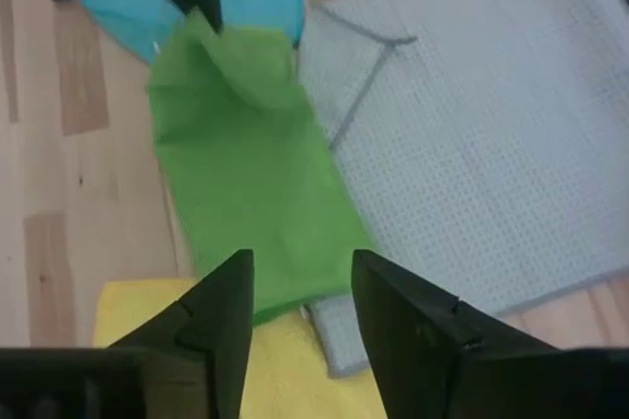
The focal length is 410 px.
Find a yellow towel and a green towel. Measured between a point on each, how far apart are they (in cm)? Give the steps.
Yellow towel: pixel (292, 391), depth ≈ 31.8 cm
Green towel: pixel (260, 196), depth ≈ 34.9 cm
Gap across the image ≈ 15.3 cm
Depth gap = 34.9 - 31.8 = 3.1 cm
Total distance = √(gap across the image² + depth gap²) = √(15.3² + 3.1²) = 15.6 cm
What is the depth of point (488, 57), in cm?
40.4
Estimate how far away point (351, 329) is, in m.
0.327
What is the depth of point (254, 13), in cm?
42.3
